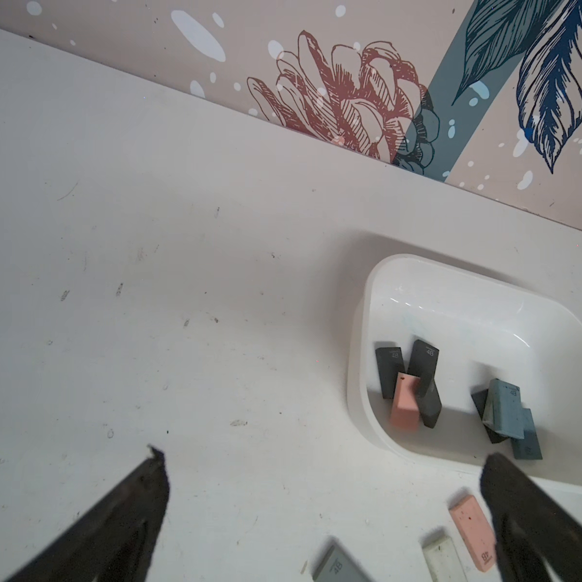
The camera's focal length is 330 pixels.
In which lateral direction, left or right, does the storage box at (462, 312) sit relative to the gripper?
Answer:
right
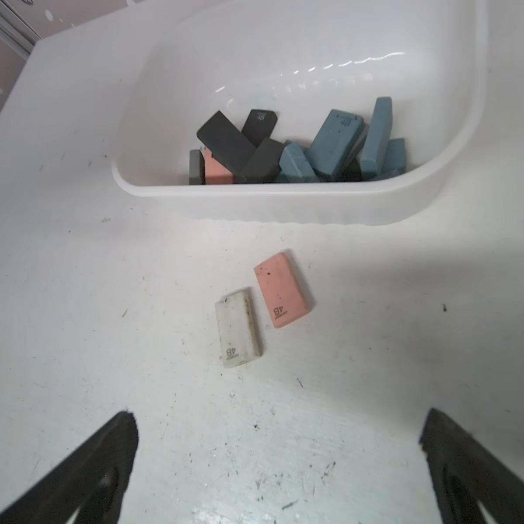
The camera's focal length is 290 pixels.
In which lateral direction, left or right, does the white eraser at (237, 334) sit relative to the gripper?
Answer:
left
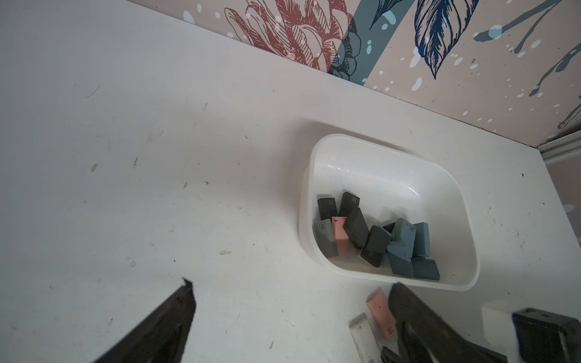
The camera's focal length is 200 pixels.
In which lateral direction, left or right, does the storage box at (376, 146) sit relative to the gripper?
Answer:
right
